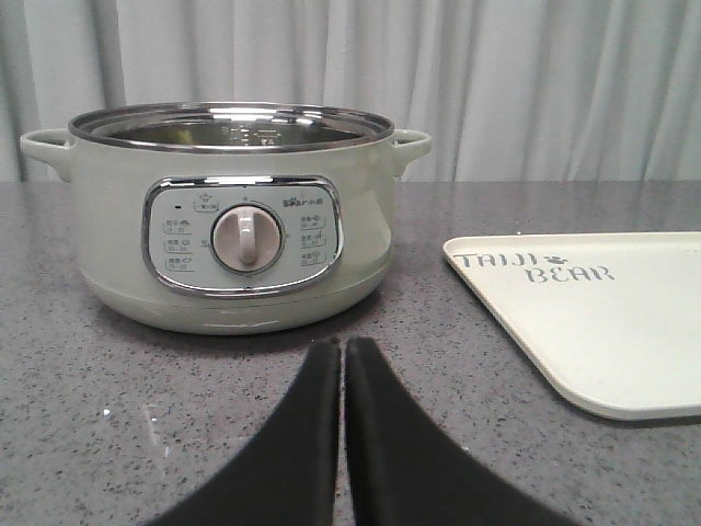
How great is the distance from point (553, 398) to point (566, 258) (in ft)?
0.760

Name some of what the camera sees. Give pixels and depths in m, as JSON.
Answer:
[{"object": "tray", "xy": [613, 312], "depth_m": 0.415}, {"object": "pot", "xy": [242, 225], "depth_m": 0.305}]

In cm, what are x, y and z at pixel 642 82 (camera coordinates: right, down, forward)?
(46.0, -23.8, 82.3)

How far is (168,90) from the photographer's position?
0.734 m

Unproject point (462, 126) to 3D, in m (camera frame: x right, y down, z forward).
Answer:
(0.185, -0.169, 0.804)

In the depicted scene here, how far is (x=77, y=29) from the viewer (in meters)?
0.695

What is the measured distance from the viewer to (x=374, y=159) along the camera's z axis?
1.196ft

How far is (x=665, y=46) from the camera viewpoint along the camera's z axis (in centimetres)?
79.8

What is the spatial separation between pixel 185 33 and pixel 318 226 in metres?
0.510

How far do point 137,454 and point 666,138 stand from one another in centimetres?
87.3

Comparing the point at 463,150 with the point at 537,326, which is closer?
the point at 537,326

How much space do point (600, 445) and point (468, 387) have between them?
7.5 cm

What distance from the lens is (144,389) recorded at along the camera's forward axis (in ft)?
1.041

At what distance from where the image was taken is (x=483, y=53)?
0.766m

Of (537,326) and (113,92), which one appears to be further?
(113,92)

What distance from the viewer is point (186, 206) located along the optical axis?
310 millimetres

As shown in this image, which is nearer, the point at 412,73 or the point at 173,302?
the point at 173,302

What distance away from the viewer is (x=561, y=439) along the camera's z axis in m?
0.287
